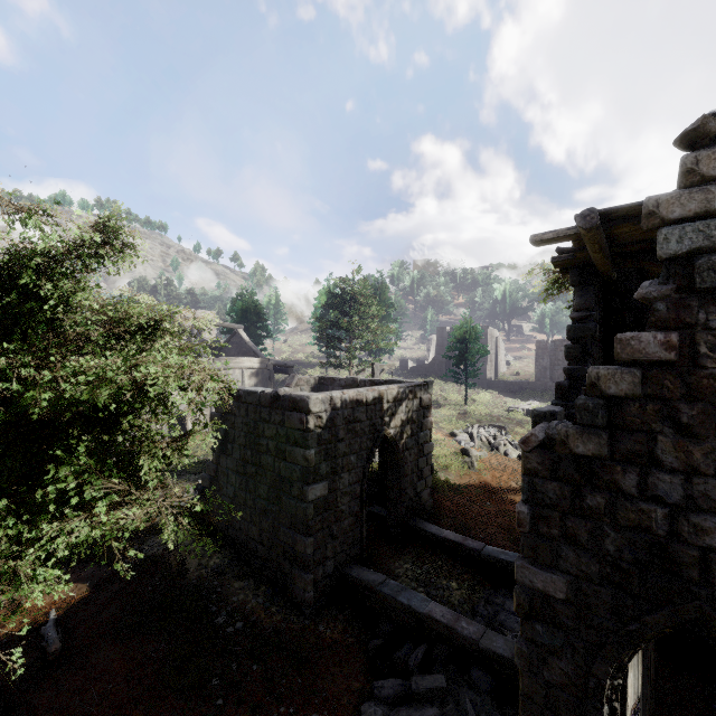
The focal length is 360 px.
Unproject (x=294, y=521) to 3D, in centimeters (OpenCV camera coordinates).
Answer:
(-154, 401, 875)

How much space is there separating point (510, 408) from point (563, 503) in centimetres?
2584

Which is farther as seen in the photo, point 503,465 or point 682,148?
point 503,465

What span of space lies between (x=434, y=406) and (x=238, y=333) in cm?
1756

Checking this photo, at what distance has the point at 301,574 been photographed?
8539 mm

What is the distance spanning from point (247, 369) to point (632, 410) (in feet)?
80.3

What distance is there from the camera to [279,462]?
9141 mm

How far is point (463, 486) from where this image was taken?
15.4 metres

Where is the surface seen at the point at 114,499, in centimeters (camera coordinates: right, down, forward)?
(-282, 164, 415)

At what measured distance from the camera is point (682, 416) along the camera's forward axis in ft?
13.7

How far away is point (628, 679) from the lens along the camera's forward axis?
188 inches

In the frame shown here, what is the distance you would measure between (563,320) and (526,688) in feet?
210

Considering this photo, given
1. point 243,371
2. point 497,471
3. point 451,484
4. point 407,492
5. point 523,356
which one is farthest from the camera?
point 523,356

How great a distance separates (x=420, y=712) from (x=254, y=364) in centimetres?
2274

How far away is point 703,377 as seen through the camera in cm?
407

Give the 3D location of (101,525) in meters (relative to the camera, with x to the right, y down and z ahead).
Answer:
(-2.89, 1.88, 4.03)

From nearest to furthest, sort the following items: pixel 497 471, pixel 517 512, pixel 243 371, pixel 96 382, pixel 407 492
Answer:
pixel 96 382 < pixel 517 512 < pixel 407 492 < pixel 497 471 < pixel 243 371

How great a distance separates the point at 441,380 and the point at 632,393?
3527 centimetres

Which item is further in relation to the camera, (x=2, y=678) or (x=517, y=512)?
(x=2, y=678)

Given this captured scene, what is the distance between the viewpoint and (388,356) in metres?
52.6

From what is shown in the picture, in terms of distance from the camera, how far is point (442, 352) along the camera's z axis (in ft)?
138

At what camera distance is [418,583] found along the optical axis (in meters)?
9.66
